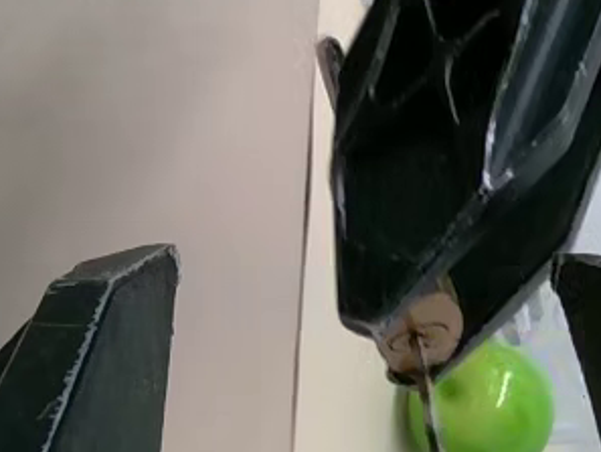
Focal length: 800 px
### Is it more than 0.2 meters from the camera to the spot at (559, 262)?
no

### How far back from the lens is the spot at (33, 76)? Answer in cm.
about 24.3 centimeters

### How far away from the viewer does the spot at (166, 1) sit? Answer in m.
about 0.312 meters

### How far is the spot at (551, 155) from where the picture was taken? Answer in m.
about 0.080 meters

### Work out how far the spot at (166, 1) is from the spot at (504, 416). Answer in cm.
about 25.7 centimeters

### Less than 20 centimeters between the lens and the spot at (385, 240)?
yes

